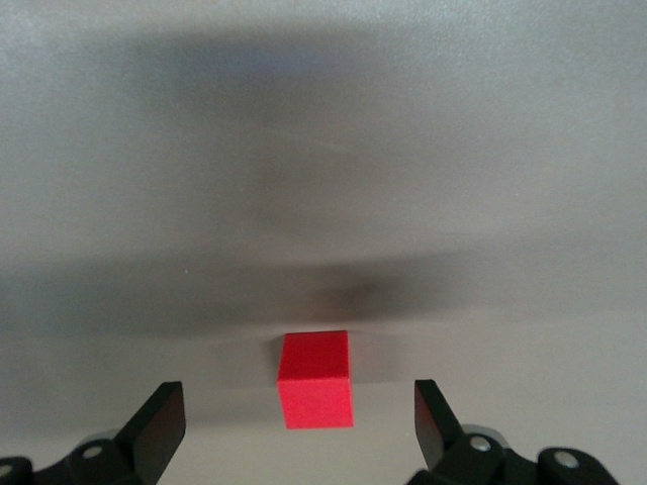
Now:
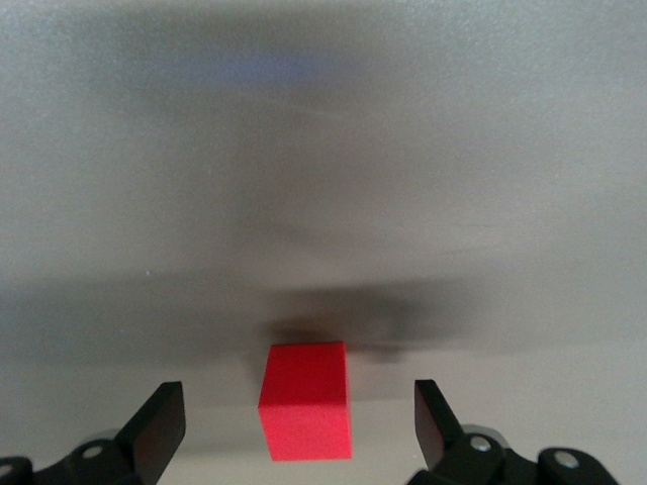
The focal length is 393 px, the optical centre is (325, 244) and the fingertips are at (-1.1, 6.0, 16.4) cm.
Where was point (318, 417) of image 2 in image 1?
[327, 391]
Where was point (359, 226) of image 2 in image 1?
[360, 212]
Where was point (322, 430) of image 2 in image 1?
[330, 403]
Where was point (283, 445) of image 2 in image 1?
[297, 414]
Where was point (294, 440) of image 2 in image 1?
[306, 410]
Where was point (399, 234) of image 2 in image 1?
[397, 219]
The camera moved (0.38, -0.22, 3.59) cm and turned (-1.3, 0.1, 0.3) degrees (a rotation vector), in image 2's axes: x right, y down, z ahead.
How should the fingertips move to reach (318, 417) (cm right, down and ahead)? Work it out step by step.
Same point in image 1: (327, 391)
Lens distortion: small
Corrected for the turn = (327, 391) rotated by (1.3, -0.1, -0.3) degrees = (327, 381)
Parallax in y = 381 - 417 = -36 px
Pixels from centre = 381 - 244 = 137 px
Depth = (focal length * move down - pixels from centre * move ahead) / parallax = (393 * (-0.22) - 137 * 3.59) / (-36) = (-86.46 - 491.83) / (-36) = -578.29 / (-36) = 16.1 cm
Right of the camera = (x - centre x) * depth / focal length = (318 - 325) * 16.1 / 393 = -0.3 cm
Down from the camera = (y - centre y) * depth / focal length = (417 - 244) * 16.1 / 393 = 7.1 cm
Offset = (right, down, depth) - fingertips = (-0.3, 7.1, 16.1) - (-1.1, 6.0, 16.4) = (0.8, 1.1, -0.3) cm
Is that point where the fingertips would close? maybe
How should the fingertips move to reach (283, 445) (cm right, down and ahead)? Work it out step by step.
Same point in image 1: (297, 414)
Lens distortion: small
Corrected for the turn = (297, 414) rotated by (1.3, -0.1, -0.3) degrees = (297, 404)
Parallax in y = 404 - 445 = -41 px
Pixels from centre = 404 - 244 = 160 px
Depth = (focal length * move down - pixels from centre * move ahead) / parallax = (393 * (-0.22) - 160 * 3.59) / (-41) = (-86.46 - 574.4) / (-41) = -660.86 / (-41) = 16.1 cm
Right of the camera = (x - centre x) * depth / focal length = (283 - 325) * 16.1 / 393 = -1.7 cm
Down from the camera = (y - centre y) * depth / focal length = (445 - 244) * 16.1 / 393 = 8.2 cm
Offset = (right, down, depth) - fingertips = (-1.7, 8.2, 16.1) - (-1.1, 6.0, 16.4) = (-0.6, 2.2, -0.3) cm
Is that point where the fingertips would close? no
